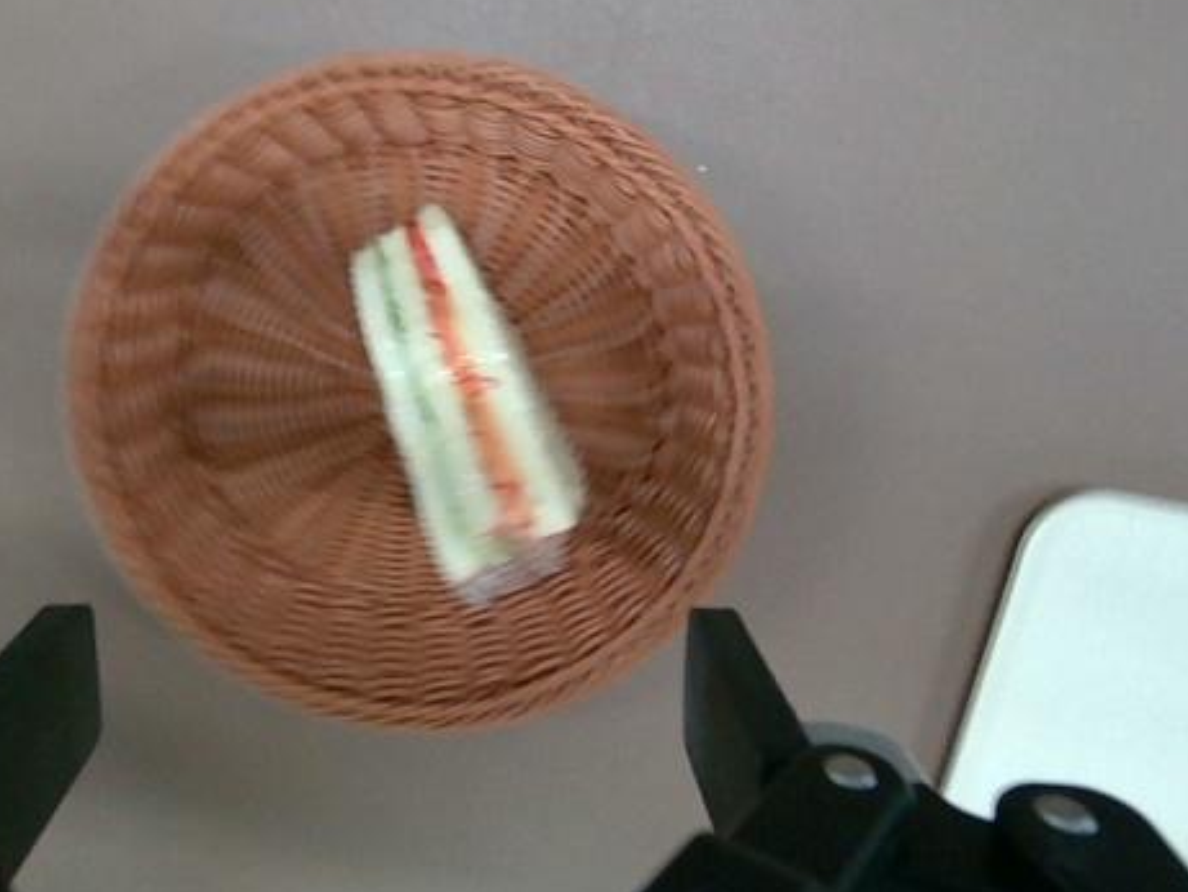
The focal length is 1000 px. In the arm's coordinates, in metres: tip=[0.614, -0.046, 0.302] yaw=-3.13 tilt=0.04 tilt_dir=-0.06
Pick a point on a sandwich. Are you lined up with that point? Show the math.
Sandwich: pixel (467, 406)
Where the gripper would land: (459, 347)
Error right in the picture ≈ 0.004 m
Error up in the picture ≈ -0.019 m
Picture right, in the arm's axes = (cos(yaw), sin(yaw)) = (cos(-3.13), sin(-3.13)) = (-1.000, -0.012)
Picture up, in the arm's axes = (-sin(yaw), cos(yaw)) = (0.012, -1.000)
Move = error right × picture right + error up × picture up = 0.004 × (-1.000, -0.012) + (-0.019) × (0.012, -1.000) = (-0.004, 0.019) m
New position = tip + move = (0.614, -0.046) + (-0.004, 0.019) = (0.610, -0.027) m
Distance to move = √((-0.004)² + 0.019²) = 0.019 m
Lined up (within 0.02 m)? 0.019 < 0.02, so yes
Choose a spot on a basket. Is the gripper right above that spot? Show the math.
Basket: pixel (197, 447)
Where the gripper would land: (459, 347)
Error right in the picture ≈ -0.126 m
Error up in the picture ≈ -0.064 m
Picture right, in the arm's axes = (cos(yaw), sin(yaw)) = (cos(-3.13), sin(-3.13)) = (-1.000, -0.012)
Picture up, in the arm's axes = (-sin(yaw), cos(yaw)) = (0.012, -1.000)
Move = error right × picture right + error up × picture up = -0.126 × (-1.000, -0.012) + (-0.064) × (0.012, -1.000) = (0.125, 0.066) m
New position = tip + move = (0.614, -0.046) + (0.125, 0.066) = (0.739, 0.020) m
Distance to move = √(0.125² + 0.066²) = 0.141 m
Lined up (within 0.02 m)? 0.141 ≥ 0.02, so no
